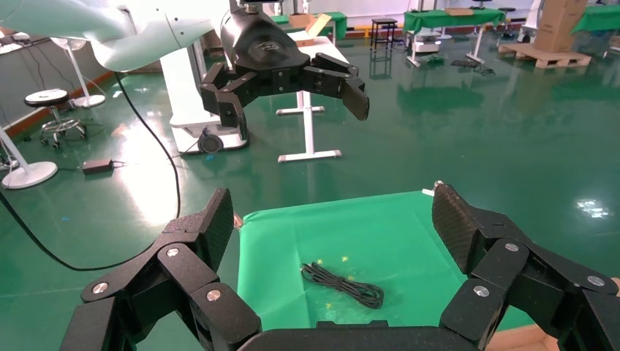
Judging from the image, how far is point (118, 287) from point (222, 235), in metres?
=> 0.048 m
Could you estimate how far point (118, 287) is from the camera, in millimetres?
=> 86 mm
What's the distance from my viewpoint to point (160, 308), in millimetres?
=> 97 mm
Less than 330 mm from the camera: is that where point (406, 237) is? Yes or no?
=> no
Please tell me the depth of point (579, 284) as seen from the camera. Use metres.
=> 0.084 m
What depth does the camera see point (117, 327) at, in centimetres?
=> 7.9 cm
